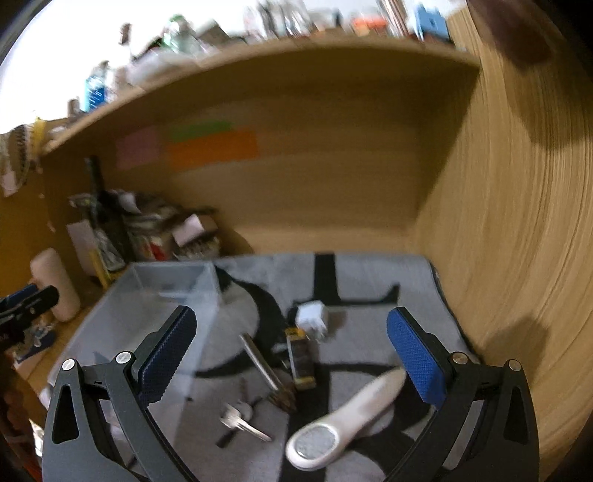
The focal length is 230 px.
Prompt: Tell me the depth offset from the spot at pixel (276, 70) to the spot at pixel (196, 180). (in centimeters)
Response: 22.9

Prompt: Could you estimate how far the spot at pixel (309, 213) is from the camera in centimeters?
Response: 47.0

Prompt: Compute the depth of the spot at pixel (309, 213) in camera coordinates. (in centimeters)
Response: 46.9

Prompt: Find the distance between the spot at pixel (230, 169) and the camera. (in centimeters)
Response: 44.3

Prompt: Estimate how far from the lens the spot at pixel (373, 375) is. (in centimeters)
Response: 21.9

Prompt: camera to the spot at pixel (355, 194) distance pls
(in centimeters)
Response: 43.8

